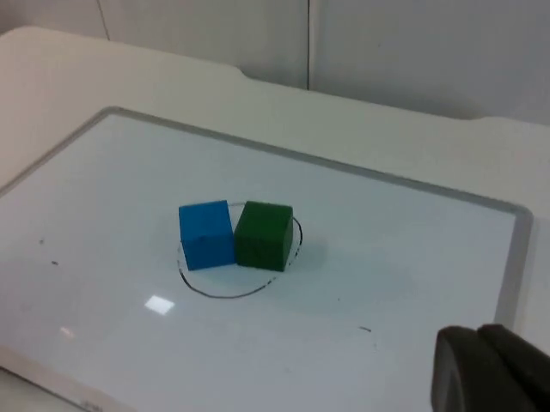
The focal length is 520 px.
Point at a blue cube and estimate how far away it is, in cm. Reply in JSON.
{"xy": [204, 222], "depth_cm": 50.9}
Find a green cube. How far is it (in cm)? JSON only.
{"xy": [264, 227], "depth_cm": 50.1}
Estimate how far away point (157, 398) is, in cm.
42.9
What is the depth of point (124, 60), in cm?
88.7
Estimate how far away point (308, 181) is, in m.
0.630
